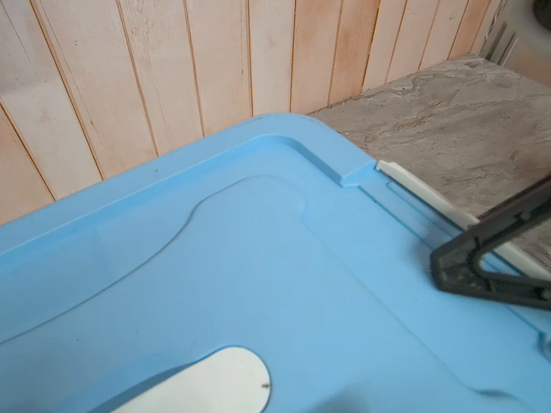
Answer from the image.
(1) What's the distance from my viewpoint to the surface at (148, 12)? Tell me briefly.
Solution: 13.8 inches or so.
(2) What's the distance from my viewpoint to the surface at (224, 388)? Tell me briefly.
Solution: 4.0 inches or so.
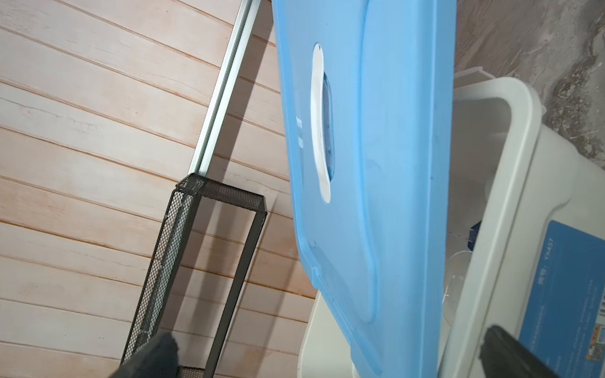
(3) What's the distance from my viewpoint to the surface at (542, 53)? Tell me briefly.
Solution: 13.9 inches or so.
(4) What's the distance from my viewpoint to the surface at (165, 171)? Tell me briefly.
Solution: 23.0 inches or so.
